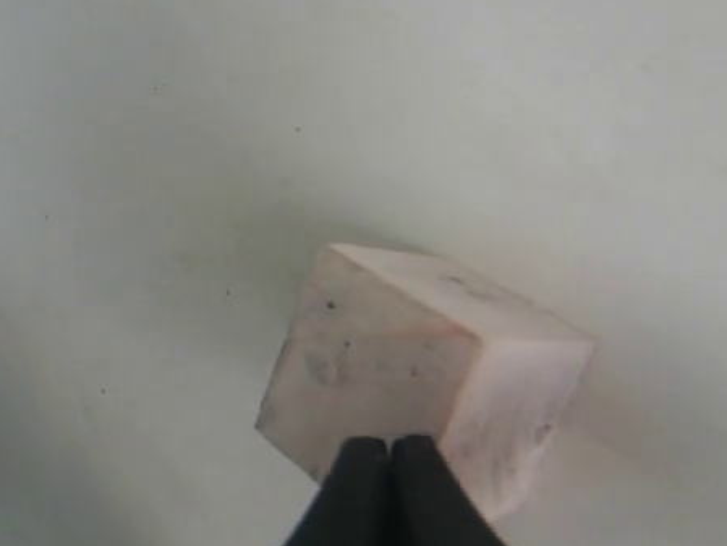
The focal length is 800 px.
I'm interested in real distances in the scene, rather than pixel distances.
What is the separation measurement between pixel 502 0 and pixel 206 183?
0.106 m

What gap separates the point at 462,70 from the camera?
179 mm

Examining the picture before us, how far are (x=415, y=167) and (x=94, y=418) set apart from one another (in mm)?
150

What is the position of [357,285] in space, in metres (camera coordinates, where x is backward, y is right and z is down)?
(-0.139, -0.001, 0.002)

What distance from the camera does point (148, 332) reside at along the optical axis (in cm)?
25.1

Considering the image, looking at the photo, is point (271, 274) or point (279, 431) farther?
point (271, 274)

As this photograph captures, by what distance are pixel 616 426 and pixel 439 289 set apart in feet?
0.137

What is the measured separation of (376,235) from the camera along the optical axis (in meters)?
0.191

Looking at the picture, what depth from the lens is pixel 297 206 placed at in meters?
0.211

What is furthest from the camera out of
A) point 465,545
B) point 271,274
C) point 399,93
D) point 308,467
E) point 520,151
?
point 271,274

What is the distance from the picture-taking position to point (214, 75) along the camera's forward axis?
0.241 meters

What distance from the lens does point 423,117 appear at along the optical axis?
0.608ft

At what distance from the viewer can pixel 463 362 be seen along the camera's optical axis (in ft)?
0.404

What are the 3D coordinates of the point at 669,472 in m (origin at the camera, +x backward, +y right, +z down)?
(-0.140, 0.054, 0.035)

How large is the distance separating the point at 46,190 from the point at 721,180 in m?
0.247

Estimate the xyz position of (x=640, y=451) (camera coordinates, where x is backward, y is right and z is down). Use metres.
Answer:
(-0.143, 0.050, 0.032)

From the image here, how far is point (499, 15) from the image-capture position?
174 mm

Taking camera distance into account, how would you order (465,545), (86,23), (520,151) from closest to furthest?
(465,545)
(520,151)
(86,23)

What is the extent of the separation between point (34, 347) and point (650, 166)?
237mm

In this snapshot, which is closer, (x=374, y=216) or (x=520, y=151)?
(x=520, y=151)

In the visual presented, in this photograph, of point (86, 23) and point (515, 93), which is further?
point (86, 23)

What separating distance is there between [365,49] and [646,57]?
0.243 ft

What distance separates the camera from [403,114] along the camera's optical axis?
7.44 inches
